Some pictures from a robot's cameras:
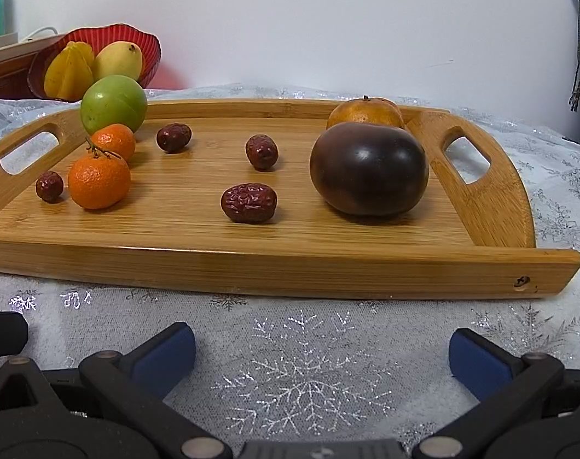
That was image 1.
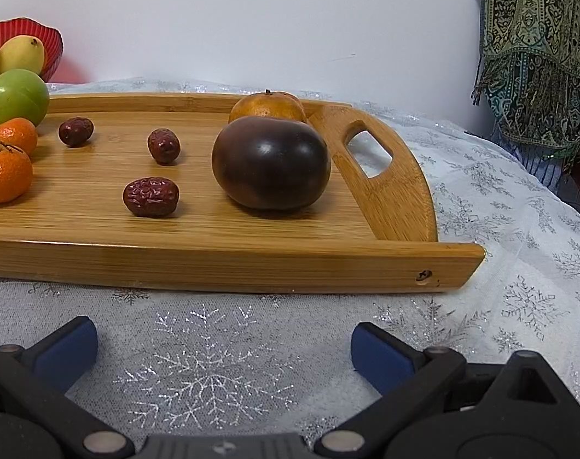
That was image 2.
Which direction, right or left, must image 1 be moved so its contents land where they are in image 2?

Left

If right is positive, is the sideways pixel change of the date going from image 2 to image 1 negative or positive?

Positive

